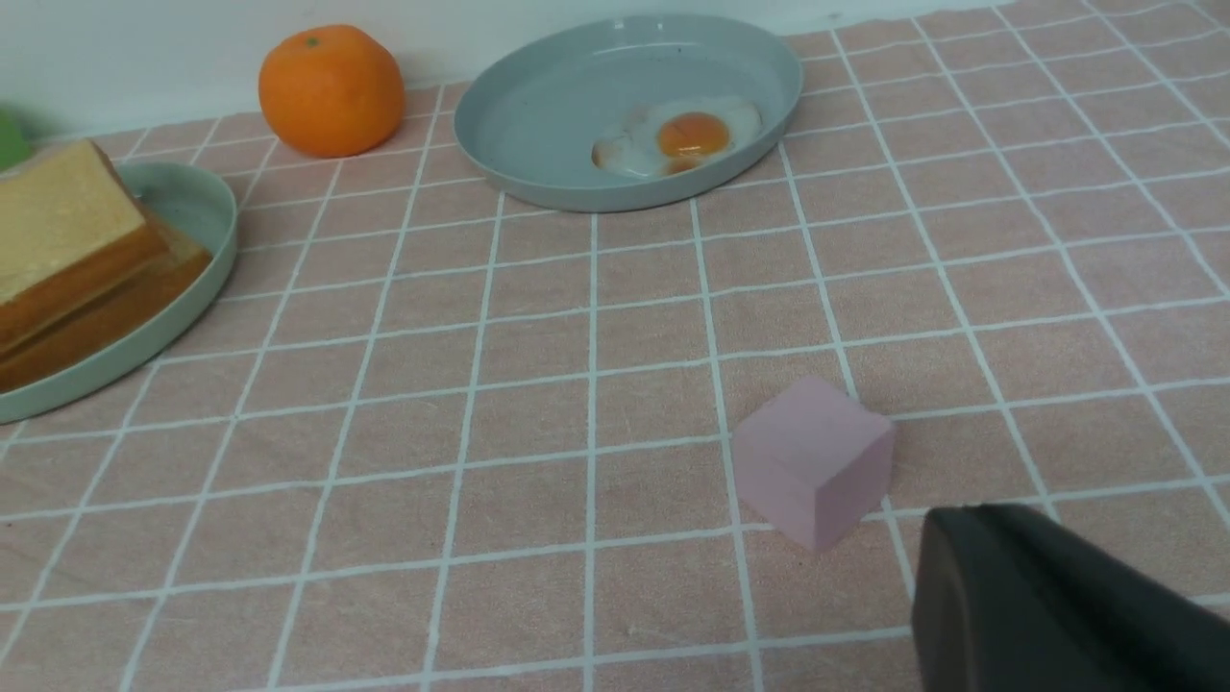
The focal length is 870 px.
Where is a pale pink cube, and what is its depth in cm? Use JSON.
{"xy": [811, 459], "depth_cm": 25.1}
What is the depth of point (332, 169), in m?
0.486
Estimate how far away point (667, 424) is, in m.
0.316
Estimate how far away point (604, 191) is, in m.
0.406
